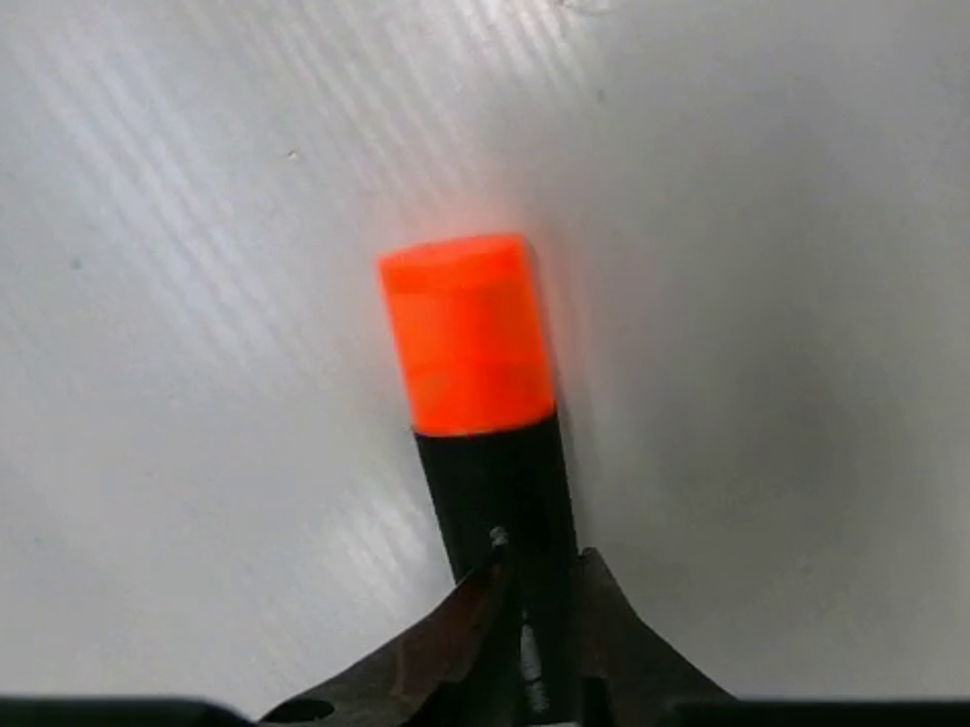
range to the orange-black highlighter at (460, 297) from gripper tips:
5.0 centimeters.
